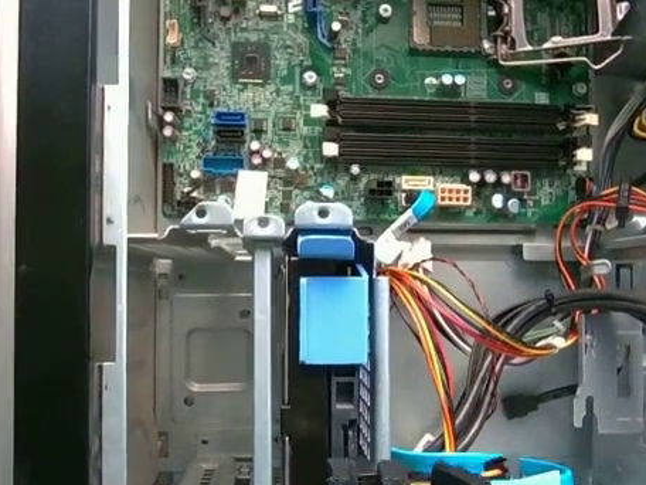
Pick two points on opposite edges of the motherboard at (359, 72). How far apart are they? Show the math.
Actual size ≈ 24.5 cm
Edges: (163, 72), (588, 72)
Size in the image = 588 - 163 = 425 px
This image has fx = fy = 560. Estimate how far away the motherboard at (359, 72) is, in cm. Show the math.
Depth = focal length * actual size / size in the image = 560 * 24.5 / 425 = 32.3 cm
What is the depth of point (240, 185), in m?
0.25
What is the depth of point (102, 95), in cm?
15.7
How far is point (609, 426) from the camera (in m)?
0.28
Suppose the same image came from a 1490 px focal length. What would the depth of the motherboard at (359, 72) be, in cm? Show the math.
Depth = focal length * actual size / size in the image = 1490 * 24.5 / 425 = 85.9 cm
